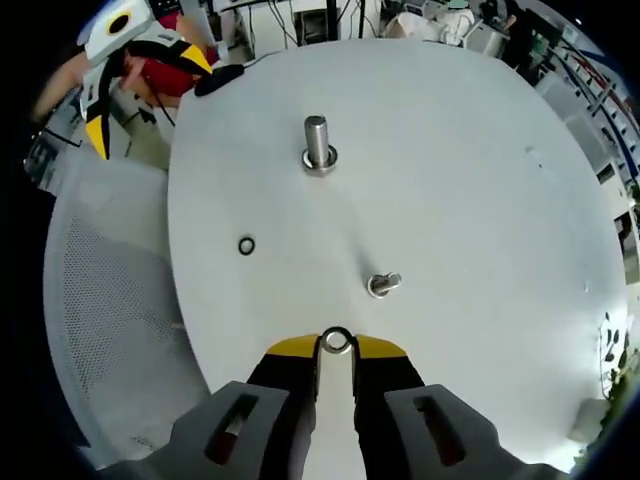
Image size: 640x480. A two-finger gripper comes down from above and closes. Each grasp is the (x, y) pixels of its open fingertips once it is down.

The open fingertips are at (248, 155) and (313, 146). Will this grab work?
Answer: No

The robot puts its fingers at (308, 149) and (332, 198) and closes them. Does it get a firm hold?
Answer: No

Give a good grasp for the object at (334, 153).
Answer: [[294, 153], [342, 139]]

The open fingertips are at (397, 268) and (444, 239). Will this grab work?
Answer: No

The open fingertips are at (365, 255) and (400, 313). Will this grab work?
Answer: Yes

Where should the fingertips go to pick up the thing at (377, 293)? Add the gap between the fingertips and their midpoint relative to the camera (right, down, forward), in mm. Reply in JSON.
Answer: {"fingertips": [[354, 300], [411, 268]], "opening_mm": 50, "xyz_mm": [42, 29, 152]}

